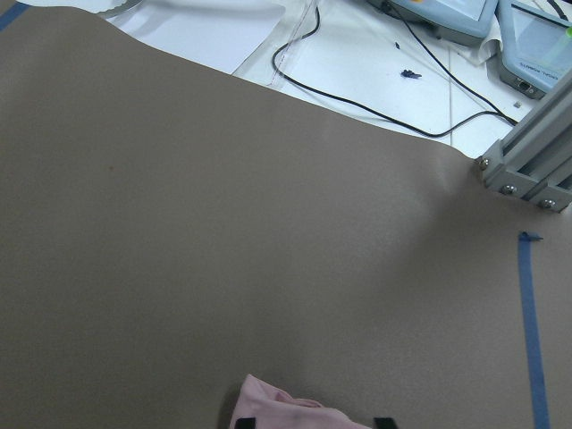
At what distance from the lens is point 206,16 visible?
0.51 meters

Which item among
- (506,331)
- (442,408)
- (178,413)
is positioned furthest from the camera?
(506,331)

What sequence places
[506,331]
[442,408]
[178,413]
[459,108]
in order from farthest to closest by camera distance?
[459,108] → [506,331] → [442,408] → [178,413]

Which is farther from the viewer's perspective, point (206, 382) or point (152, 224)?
point (152, 224)

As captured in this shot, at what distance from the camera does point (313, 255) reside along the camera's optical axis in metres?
0.25

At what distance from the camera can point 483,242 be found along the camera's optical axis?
28.6 centimetres

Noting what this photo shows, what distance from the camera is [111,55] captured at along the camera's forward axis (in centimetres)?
29.9

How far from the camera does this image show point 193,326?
0.21 m

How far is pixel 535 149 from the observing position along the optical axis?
0.917 ft

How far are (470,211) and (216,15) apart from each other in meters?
0.40

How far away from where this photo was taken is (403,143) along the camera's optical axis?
0.32 meters

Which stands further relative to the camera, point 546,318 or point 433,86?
point 433,86

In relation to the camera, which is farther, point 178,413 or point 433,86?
point 433,86

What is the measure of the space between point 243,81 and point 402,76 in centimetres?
31.4

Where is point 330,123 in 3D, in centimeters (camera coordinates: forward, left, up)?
(31.6, -3.3, 7.1)

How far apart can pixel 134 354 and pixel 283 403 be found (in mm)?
75

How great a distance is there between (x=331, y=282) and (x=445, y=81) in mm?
442

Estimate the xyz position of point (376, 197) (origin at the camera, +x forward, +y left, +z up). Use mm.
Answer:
(287, -62, 14)

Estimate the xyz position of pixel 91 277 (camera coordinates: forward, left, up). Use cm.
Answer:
(21.2, 9.9, -3.1)

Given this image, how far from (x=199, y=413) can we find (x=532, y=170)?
0.873 ft

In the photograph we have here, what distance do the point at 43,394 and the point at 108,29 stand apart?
0.26 meters

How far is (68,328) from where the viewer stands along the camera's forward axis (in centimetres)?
19.7

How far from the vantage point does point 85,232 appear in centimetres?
22.4
